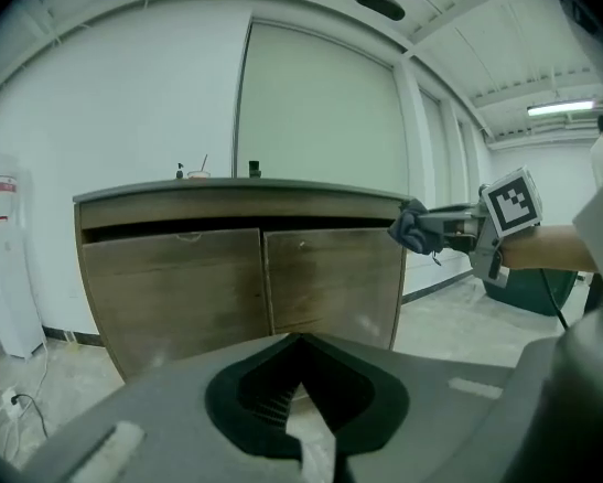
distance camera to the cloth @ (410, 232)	26 cm
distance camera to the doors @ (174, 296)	25 cm
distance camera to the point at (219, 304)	28 cm
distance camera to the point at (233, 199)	28 cm
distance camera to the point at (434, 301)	120 cm
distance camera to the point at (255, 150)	97 cm
